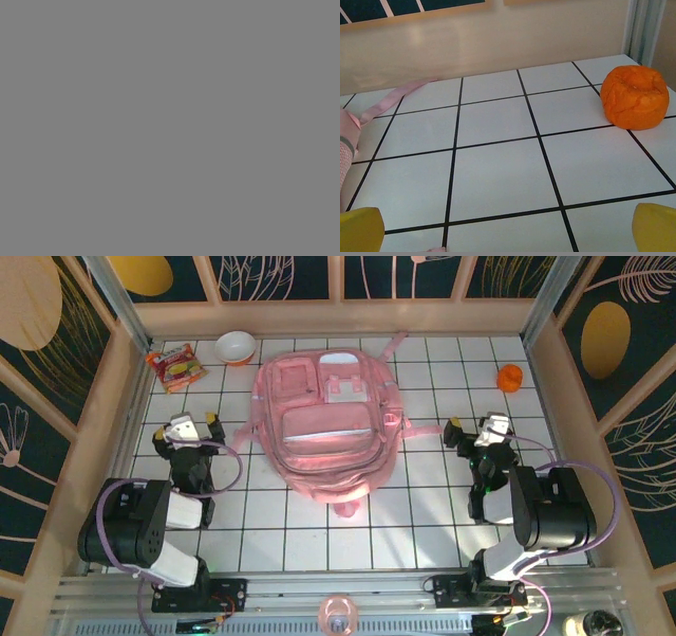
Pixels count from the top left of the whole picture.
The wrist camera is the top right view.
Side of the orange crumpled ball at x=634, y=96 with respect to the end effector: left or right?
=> right
